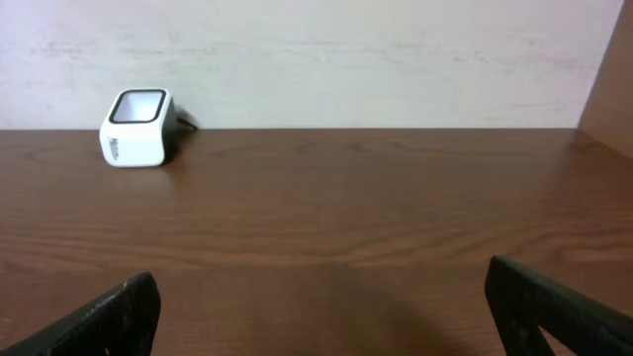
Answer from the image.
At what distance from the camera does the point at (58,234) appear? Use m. 0.351 m
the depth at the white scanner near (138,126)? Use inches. 17.8 in
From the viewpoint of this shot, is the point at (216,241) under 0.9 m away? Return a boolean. true
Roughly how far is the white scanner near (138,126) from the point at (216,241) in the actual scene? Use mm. 227 mm
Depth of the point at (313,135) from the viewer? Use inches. 22.9 in
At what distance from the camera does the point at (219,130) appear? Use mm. 599 mm
